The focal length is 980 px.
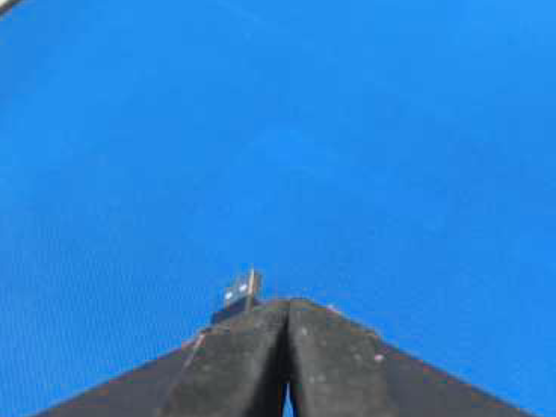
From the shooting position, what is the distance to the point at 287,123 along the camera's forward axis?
38.8cm

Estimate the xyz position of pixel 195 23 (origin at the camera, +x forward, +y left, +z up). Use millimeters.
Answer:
(424, 35, 78)

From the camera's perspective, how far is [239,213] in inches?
13.74

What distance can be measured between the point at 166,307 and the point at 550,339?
5.12 inches

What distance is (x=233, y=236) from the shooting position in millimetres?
341

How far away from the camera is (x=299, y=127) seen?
38.7 centimetres

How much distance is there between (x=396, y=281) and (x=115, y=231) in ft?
0.320

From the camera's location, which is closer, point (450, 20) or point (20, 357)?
point (20, 357)

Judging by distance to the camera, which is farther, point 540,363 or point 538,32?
point 538,32

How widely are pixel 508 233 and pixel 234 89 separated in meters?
0.122

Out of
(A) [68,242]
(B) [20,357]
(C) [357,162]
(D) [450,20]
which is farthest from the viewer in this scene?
(D) [450,20]

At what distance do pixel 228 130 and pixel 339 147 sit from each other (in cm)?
4.3

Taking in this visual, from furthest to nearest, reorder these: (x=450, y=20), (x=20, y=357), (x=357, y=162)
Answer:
(x=450, y=20)
(x=357, y=162)
(x=20, y=357)

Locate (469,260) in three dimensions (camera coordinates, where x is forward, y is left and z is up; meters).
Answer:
(0.351, -0.069, -0.019)

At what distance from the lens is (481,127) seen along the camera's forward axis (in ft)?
1.332

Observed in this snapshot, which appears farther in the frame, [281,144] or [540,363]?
[281,144]

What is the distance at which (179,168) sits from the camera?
36.0 cm

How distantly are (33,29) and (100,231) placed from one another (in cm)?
11.3

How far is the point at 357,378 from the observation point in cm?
10.9

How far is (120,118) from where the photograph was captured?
37.4 centimetres

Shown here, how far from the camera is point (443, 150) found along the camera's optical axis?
39.2 centimetres

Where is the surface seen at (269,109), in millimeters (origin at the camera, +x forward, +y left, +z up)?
(391, 3, 39)

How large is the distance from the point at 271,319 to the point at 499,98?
0.306 metres
